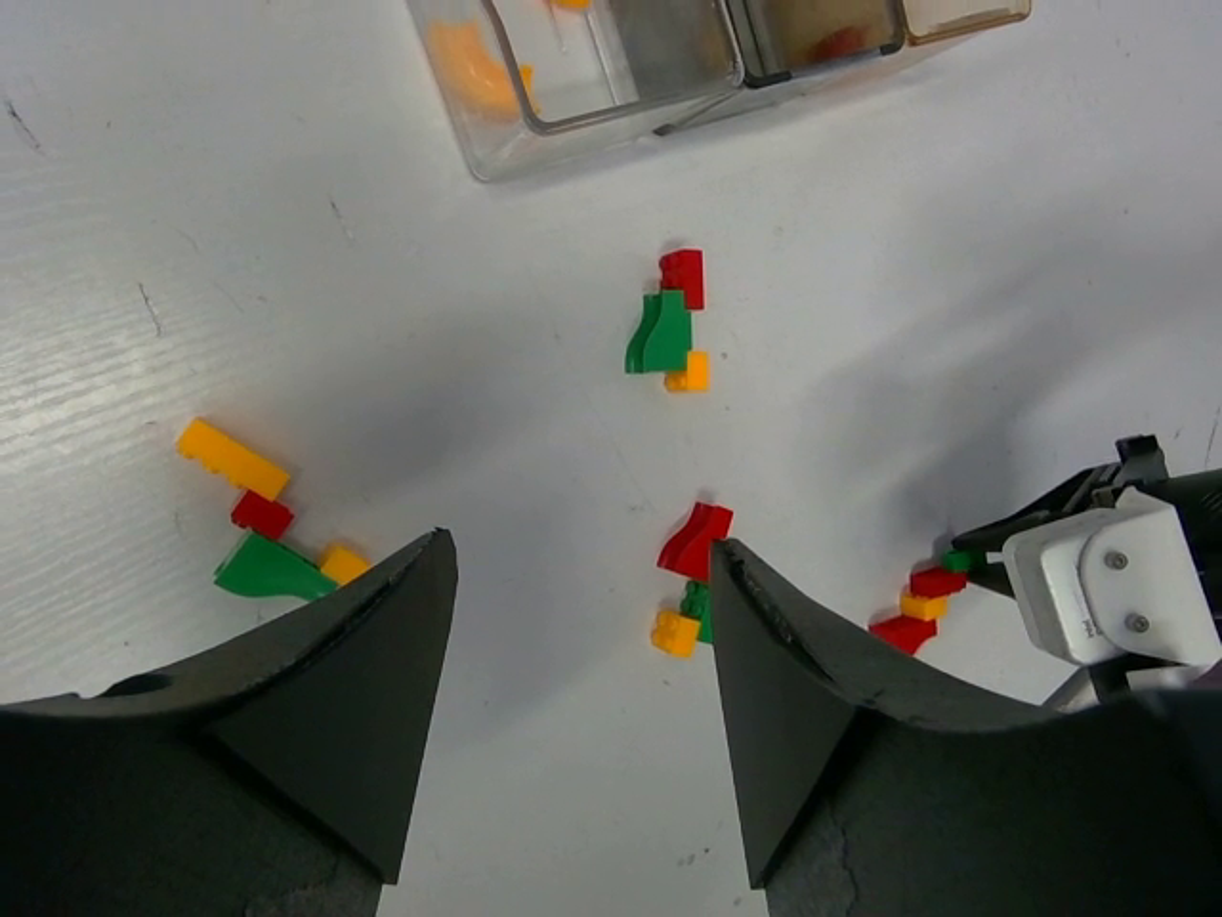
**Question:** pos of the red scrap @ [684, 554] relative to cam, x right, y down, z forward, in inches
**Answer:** (1.2, 1.5, 12.0)

